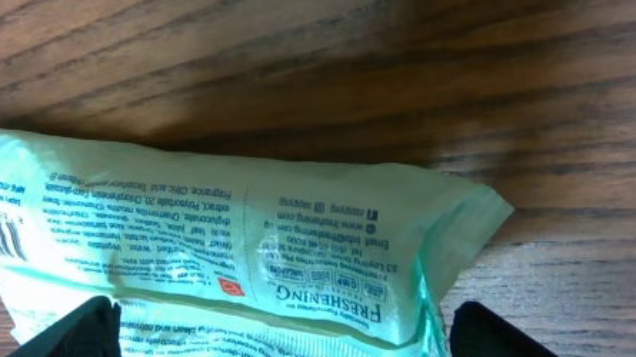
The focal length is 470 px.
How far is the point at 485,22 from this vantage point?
82 mm

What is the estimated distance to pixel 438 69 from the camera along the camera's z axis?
0.09 metres

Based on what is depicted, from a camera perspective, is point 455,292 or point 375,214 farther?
point 455,292

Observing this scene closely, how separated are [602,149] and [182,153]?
0.279 feet

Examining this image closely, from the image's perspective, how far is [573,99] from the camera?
85 mm

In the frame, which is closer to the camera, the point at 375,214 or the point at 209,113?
the point at 375,214

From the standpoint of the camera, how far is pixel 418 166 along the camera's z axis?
0.321 ft

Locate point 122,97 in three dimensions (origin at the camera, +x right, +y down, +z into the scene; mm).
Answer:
(-46, -19, 105)

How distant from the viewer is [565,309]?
4.23 inches

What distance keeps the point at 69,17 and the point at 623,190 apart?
0.12 metres

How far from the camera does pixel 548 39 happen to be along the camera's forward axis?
0.08 meters

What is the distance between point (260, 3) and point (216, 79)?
0.02 metres

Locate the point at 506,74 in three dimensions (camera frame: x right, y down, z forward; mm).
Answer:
(35, -19, 86)

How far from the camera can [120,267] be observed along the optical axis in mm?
102

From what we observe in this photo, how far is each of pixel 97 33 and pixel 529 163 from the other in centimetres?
9.5

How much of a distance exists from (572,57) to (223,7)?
2.57 inches

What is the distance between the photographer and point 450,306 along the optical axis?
0.11m

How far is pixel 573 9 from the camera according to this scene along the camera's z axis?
3.08 inches

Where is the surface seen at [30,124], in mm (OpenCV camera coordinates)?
(-74, -14, 114)

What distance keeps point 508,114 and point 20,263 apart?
11.5cm

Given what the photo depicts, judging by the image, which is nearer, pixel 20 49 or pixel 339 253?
pixel 339 253
